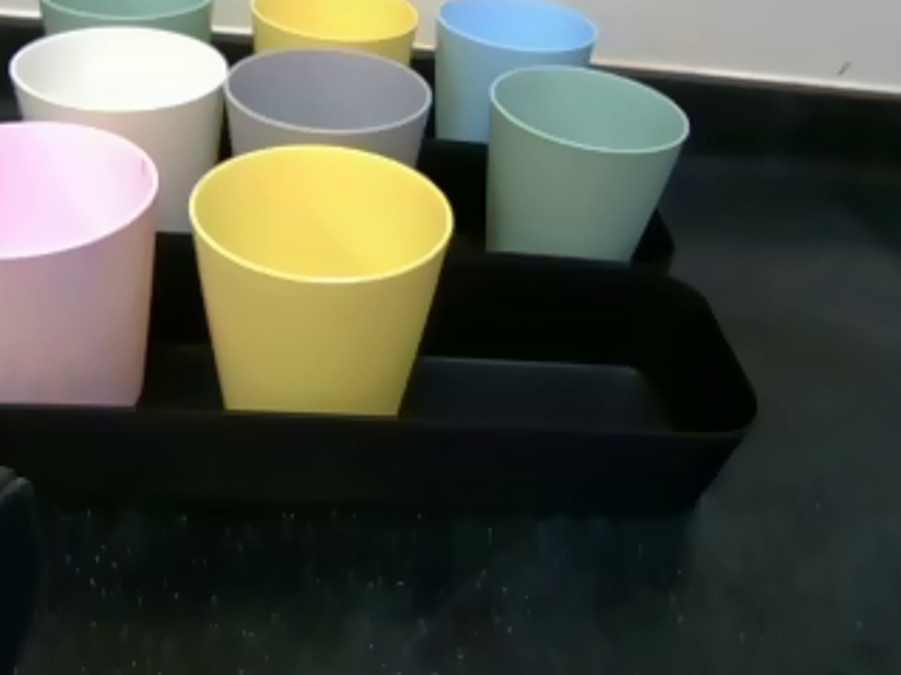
If someone meant to list the yellow cup located at (323, 221) and the pink cup located at (15, 204) from right to left but mistakenly went left to right, which would they name first, the pink cup located at (15, 204) or the yellow cup located at (323, 221)? The pink cup.
Starting at the grey cup located at (337, 97) in the picture, which direction, left or right, leads horizontally to the pink cup located at (15, 204)? Left.
If your eyes travel down the frame, which of the grey cup located at (337, 97) or the pink cup located at (15, 204) is the final one they meet? The pink cup.
Tearing strips off a print of this image starting at its bottom, which of the yellow cup located at (323, 221) or the grey cup located at (337, 97) is torn away first? The yellow cup.
